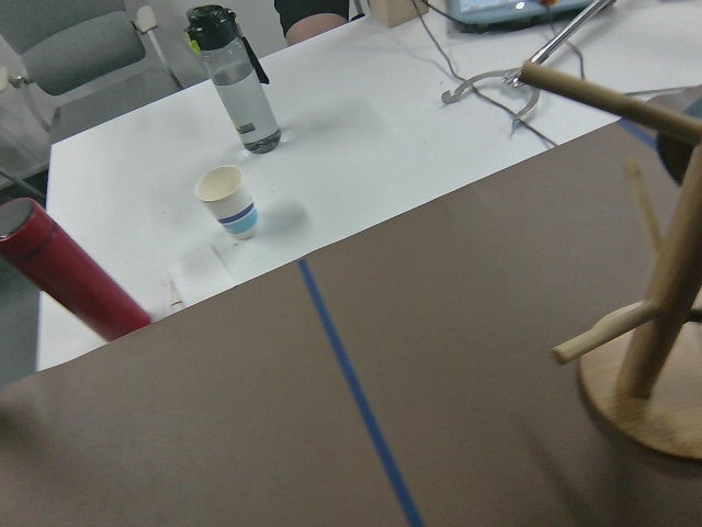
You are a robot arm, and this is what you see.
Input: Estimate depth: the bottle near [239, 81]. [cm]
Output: 77.7
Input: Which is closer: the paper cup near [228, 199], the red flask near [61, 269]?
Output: red flask
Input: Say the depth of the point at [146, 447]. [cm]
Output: 45.9
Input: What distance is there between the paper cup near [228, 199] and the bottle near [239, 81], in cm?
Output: 20.3
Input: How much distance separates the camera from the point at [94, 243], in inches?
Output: 32.3
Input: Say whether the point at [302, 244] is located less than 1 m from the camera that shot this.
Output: Yes.
